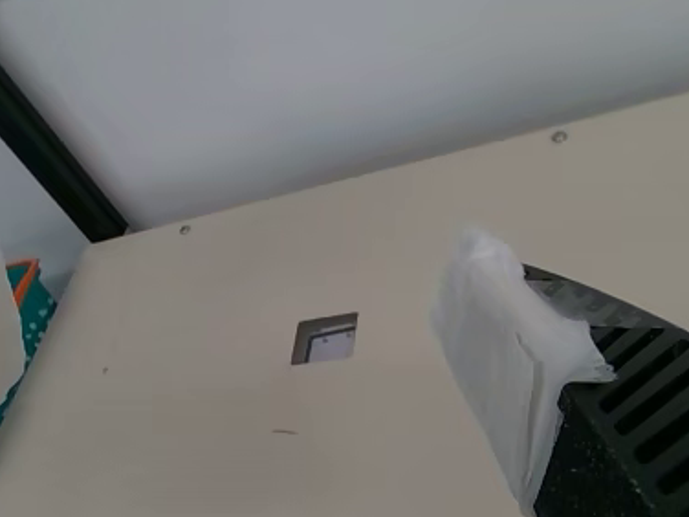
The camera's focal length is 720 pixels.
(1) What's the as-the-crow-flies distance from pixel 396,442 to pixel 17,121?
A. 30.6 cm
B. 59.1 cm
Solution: B. 59.1 cm
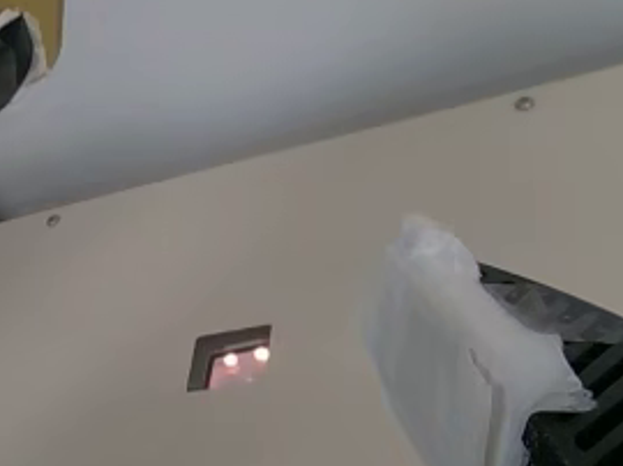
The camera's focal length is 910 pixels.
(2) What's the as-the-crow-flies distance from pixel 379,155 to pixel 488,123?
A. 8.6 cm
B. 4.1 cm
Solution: A. 8.6 cm
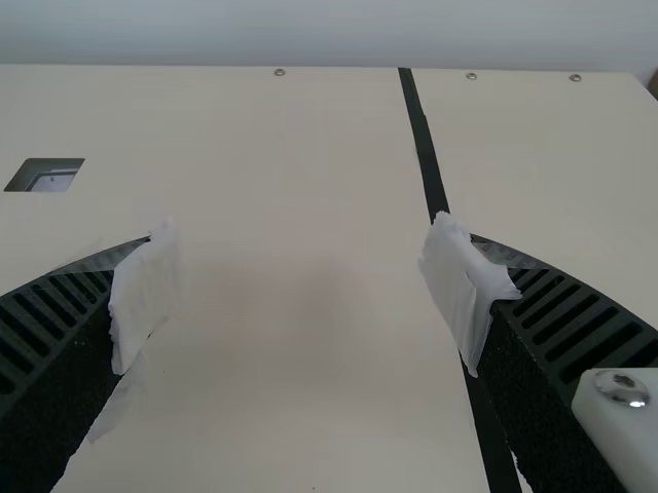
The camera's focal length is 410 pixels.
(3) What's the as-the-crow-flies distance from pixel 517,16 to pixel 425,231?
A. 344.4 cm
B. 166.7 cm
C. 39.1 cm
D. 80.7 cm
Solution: C. 39.1 cm
